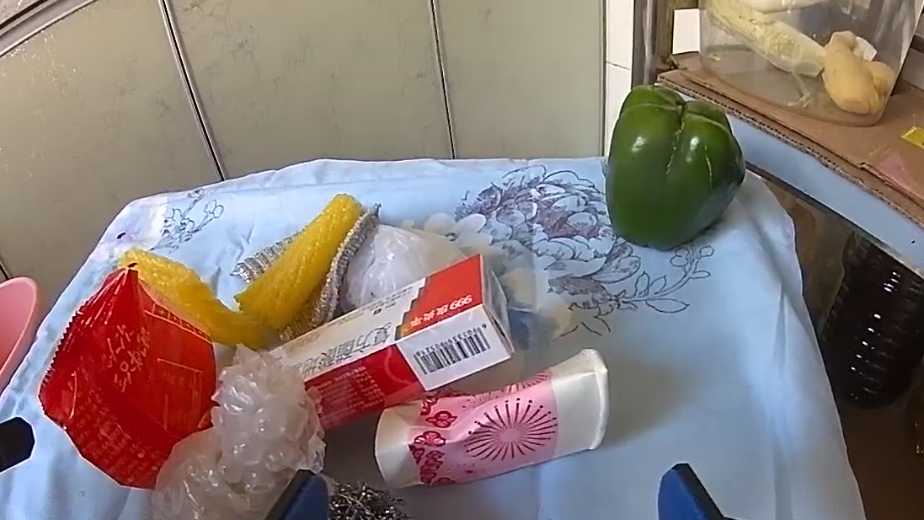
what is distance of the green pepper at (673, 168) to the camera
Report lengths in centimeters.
about 23.9cm
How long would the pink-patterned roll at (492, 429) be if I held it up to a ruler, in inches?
about 3.3in
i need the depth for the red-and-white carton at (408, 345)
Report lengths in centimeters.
about 17.6cm
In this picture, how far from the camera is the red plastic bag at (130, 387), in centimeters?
about 15.9cm
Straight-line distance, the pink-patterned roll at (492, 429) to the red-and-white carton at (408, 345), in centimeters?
about 4.0cm
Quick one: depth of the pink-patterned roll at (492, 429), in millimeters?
about 172mm
